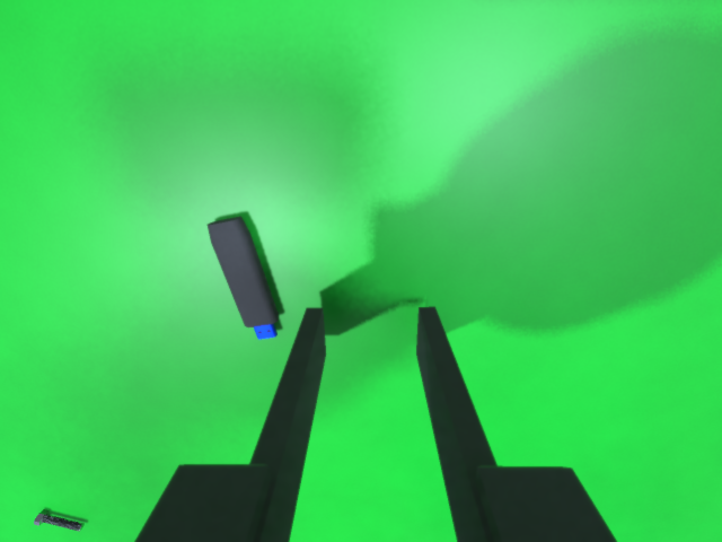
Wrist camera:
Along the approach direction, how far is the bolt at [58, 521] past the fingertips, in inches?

0.4 inches in the pointing direction.

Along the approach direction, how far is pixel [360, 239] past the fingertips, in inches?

0.2 inches in the pointing direction.

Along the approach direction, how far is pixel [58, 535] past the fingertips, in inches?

0.6 inches in the pointing direction.

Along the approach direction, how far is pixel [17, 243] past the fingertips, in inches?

0.3 inches in the pointing direction.

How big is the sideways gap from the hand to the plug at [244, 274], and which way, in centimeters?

For the plug at [244, 274]: 4.5 centimeters left.

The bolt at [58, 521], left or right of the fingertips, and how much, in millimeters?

Just about 179 millimeters left.

